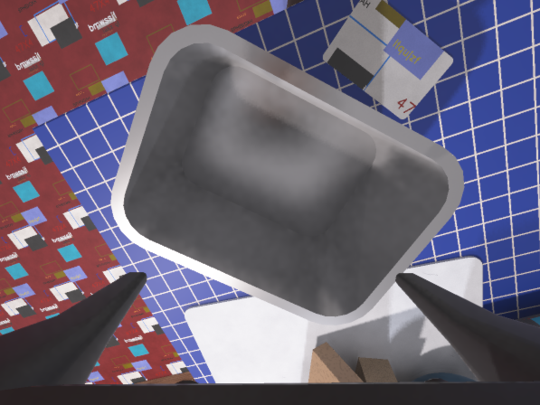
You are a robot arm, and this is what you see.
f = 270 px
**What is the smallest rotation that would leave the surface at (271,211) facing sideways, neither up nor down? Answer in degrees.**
90 degrees

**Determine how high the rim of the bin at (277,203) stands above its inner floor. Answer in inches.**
4.0 in

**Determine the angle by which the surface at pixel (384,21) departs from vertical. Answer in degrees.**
90 degrees

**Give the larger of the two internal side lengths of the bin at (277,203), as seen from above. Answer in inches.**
6.0 in

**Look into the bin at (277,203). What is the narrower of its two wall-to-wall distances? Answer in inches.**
4.3 in

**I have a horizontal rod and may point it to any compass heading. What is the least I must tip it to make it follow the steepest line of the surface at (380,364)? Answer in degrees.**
90 degrees

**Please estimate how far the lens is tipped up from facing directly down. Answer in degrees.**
22 degrees

